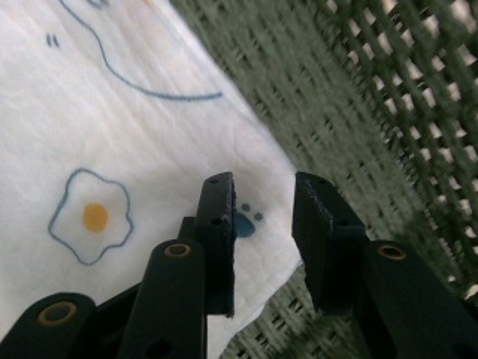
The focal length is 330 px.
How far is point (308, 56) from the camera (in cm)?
14.7
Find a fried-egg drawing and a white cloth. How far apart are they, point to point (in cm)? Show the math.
Fried-egg drawing: at (94, 217), depth: about 11.3 cm
White cloth: at (15, 150), depth: about 10.1 cm
Difference in the image plane: about 3.0 cm
Depth difference = 11.3 - 10.1 = 1.2 cm
Straight-line distance = sqrt(difference in the image plane^2 + depth difference^2) = sqrt(3.0^2 + 1.2^2) = 3.2 cm
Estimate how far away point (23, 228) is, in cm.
10.4
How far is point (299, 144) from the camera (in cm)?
14.9
